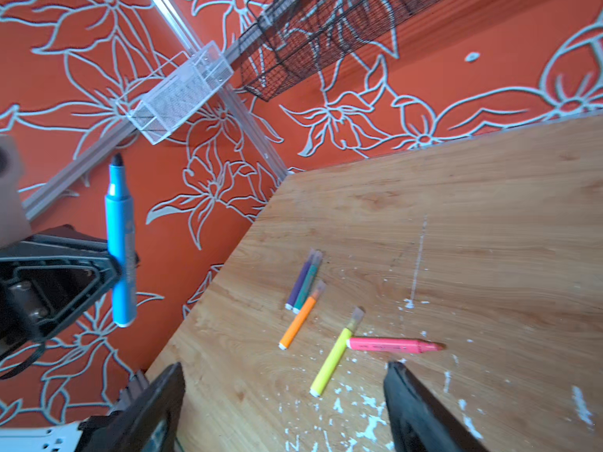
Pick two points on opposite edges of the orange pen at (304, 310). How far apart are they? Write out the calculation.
True size: about 13.5 cm
Opposite edges: (281, 348), (323, 282)
Size in the image = sqrt((323 - 281)^2 + (348 - 282)^2) = 78 px
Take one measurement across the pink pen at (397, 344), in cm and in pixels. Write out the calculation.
True size: about 12.1 cm
Opposite edges: (347, 342), (443, 347)
Size in the image = sqrt((443 - 347)^2 + (347 - 342)^2) = 96 px
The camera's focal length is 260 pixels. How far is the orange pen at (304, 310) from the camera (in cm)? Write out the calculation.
Depth = focal length * true size / size in the image = 260 * 13.5 / 78 = 45.0 cm
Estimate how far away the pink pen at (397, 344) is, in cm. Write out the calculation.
Depth = focal length * true size / size in the image = 260 * 12.1 / 96 = 32.8 cm
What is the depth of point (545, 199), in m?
0.361
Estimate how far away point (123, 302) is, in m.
0.192
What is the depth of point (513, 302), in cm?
30.7
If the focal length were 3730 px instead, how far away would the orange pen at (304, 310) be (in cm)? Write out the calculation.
Depth = focal length * true size / size in the image = 3730 * 13.5 / 78 = 645.6 cm
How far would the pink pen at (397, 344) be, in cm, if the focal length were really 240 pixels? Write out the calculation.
Depth = focal length * true size / size in the image = 240 * 12.1 / 96 = 30.2 cm
